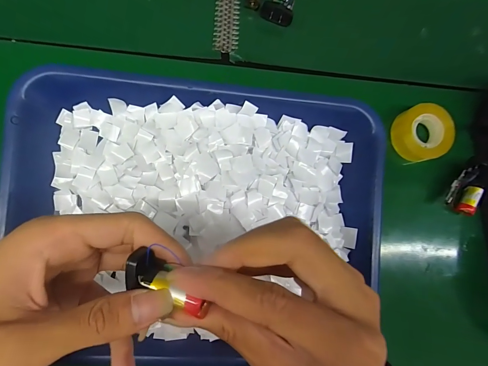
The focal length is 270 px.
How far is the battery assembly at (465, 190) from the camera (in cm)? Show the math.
Opposite edges: (478, 164), (456, 213)
Real size ≈ 5.7 cm
Size in the image = √((478 - 456)² + (213 - 164)²) = 54 px
Distance from the camera = focal length · real size / size in the image = 270 · 5.7 / 54 = 28.5 cm
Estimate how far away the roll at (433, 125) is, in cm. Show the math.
Opposite edges: (389, 132), (455, 132)
Real size ≈ 6.9 cm
Size in the image = 455 - 389 = 66 px
Distance from the camera = focal length · real size / size in the image = 270 · 6.9 / 66 = 28.2 cm
